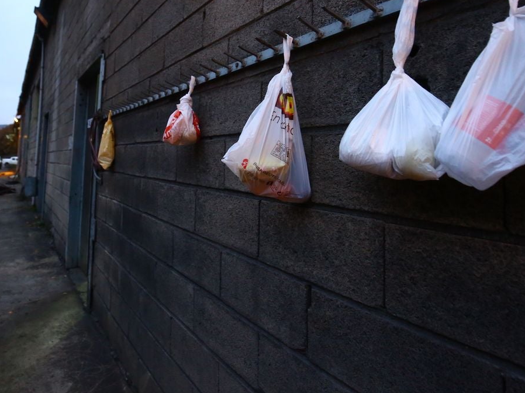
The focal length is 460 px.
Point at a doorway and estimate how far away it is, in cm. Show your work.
Position in the image: (82, 171)
Edges: (78, 268), (95, 62)
Apparent size = √((95 - 78)² + (268 - 62)²) = 207 px
Actual size ≈ 195.3 cm
Distance = focal length · actual size / apparent size = 460 · 195.3 / 207 = 434.0 cm
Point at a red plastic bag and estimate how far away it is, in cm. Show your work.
Position in the image: (183, 122)
Edges: (178, 145), (193, 76)
Apparent size = √((193 - 178)² + (145 - 76)²) = 71 px
Actual size ≈ 28.0 cm
Distance = focal length · actual size / apparent size = 460 · 28.0 / 71 = 181.4 cm
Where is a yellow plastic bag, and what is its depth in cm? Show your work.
Position in the image: (106, 145)
Edges: (104, 169), (110, 110)
Apparent size = √((110 - 104)² + (169 - 110)²) = 59 px
Actual size ≈ 38.0 cm
Distance = focal length · actual size / apparent size = 460 · 38.0 / 59 = 296.3 cm
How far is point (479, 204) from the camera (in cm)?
107.1
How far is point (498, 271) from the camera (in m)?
1.038
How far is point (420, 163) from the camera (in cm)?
101.7
